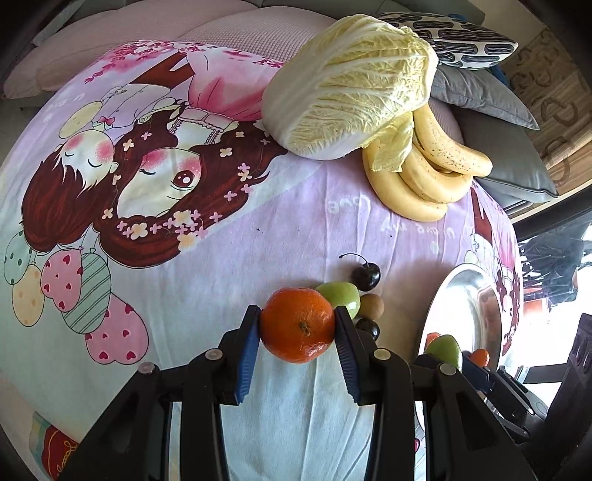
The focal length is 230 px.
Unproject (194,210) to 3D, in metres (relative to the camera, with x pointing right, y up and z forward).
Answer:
(-0.089, 0.039, 0.185)

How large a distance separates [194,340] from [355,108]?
0.217m

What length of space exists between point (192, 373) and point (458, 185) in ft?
1.064

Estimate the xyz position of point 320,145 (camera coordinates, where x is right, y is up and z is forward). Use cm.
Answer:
(2.3, 10.0, 19.1)

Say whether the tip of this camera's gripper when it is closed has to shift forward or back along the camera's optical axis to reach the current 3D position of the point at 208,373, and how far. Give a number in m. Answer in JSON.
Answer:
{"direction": "back", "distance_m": 0.062}

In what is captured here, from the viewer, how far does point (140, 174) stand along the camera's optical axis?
0.175 meters

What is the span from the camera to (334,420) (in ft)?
0.563

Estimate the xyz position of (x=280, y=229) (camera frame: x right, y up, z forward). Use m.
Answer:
(-0.013, 0.023, 0.204)

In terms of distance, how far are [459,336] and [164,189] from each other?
0.405m

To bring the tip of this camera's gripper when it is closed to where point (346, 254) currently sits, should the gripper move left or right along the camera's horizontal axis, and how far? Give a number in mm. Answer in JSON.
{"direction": "right", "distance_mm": 50}

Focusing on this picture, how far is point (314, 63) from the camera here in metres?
0.121

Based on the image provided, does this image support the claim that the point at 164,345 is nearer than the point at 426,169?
Yes

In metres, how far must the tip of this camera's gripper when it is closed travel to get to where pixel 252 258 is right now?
0.077

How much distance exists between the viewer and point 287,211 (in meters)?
0.210

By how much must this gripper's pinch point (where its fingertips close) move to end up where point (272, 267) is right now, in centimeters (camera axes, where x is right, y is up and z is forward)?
(-1.9, 2.4, 6.3)

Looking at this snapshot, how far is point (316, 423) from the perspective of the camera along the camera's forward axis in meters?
0.167

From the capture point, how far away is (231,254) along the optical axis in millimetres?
186

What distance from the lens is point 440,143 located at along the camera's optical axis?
180mm

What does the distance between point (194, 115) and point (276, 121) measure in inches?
4.10

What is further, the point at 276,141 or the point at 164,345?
the point at 276,141

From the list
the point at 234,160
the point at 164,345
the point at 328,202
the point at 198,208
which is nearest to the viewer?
the point at 164,345

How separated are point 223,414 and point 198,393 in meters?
0.129

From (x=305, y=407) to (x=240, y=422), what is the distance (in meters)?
0.059

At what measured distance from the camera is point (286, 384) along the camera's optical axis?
0.171 m

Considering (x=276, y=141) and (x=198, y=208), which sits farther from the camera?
(x=276, y=141)

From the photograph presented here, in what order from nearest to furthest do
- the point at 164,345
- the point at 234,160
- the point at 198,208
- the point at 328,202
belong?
the point at 164,345, the point at 198,208, the point at 234,160, the point at 328,202

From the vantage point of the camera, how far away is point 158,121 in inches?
7.31
